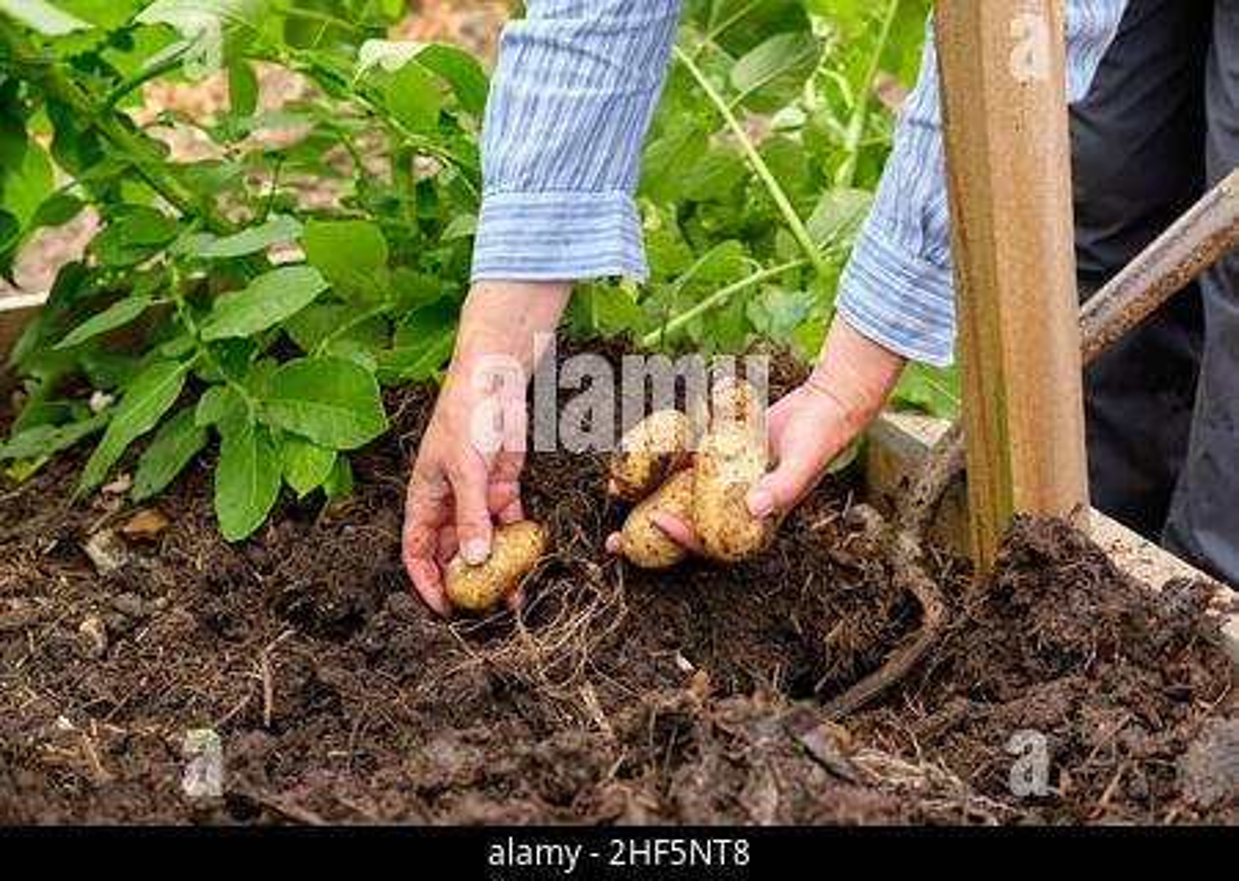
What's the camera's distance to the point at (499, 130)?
Somewhere near 1.6 metres.
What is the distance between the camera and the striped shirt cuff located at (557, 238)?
1.6 metres.
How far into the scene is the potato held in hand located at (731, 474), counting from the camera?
The camera is 1.6 metres from the potato held in hand located at (731, 474).
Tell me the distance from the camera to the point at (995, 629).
The depth is 1.6 metres.
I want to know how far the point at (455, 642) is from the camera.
Maybe 1.6 metres.
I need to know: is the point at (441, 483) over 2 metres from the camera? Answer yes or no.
no
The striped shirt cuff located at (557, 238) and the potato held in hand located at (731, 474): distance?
About 0.2 metres.
